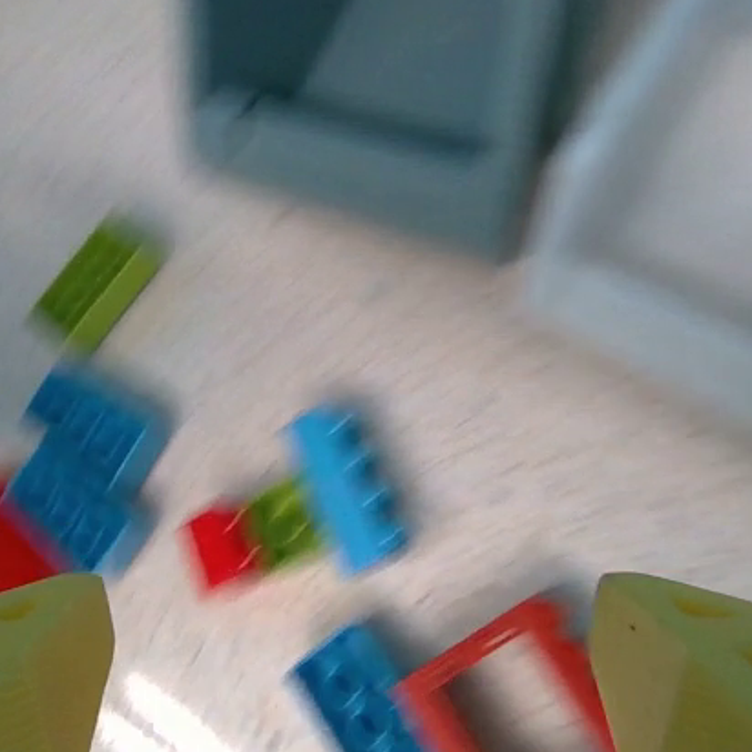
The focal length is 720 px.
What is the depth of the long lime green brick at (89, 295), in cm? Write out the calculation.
Actual span ≈ 6.4 cm
Endpoints: (60, 334), (141, 230)
Span in the image = √((141 − 60)² + (334 − 230)²) = 132 px
Depth = focal length × actual span ÷ span in the image = 720 × 6.4 ÷ 132 = 34.9 cm
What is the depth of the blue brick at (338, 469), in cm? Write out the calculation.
Actual span ≈ 6.3 cm
Endpoints: (311, 410), (381, 561)
Span in the image = √((381 − 311)² + (561 − 410)²) = 166 px
Depth = focal length × actual span ÷ span in the image = 720 × 6.3 ÷ 166 = 27.3 cm
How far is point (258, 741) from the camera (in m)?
0.280
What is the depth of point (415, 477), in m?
0.295
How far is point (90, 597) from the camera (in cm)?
8.7
